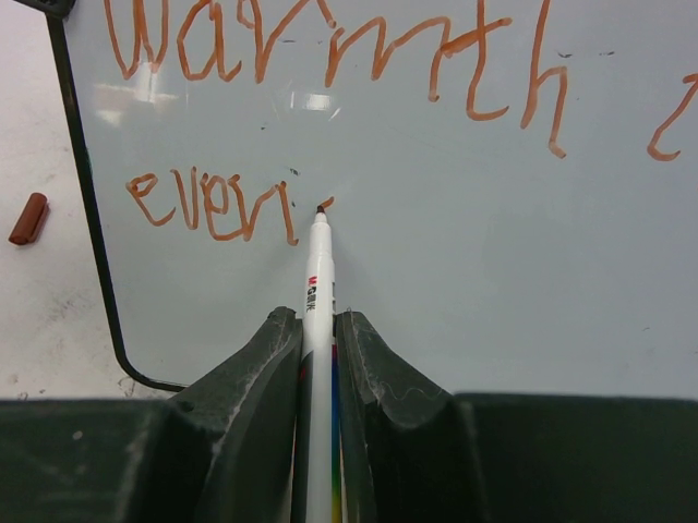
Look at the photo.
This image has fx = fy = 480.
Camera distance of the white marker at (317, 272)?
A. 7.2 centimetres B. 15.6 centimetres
B. 15.6 centimetres
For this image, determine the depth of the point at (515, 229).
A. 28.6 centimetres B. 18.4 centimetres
B. 18.4 centimetres
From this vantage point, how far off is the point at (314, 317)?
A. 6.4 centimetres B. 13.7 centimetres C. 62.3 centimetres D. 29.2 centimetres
B. 13.7 centimetres
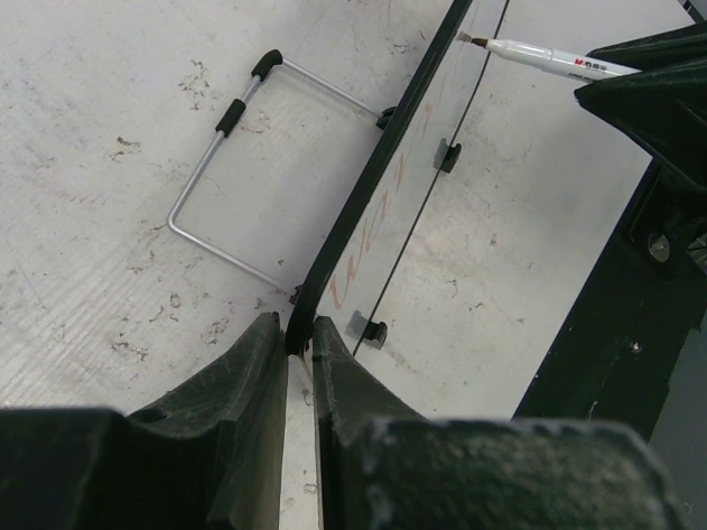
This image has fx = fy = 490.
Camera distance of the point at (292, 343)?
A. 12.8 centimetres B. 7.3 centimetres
A. 12.8 centimetres
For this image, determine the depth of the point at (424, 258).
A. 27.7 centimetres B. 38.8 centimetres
B. 38.8 centimetres
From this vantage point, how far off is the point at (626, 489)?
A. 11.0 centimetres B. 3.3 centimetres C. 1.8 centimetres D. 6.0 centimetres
B. 3.3 centimetres
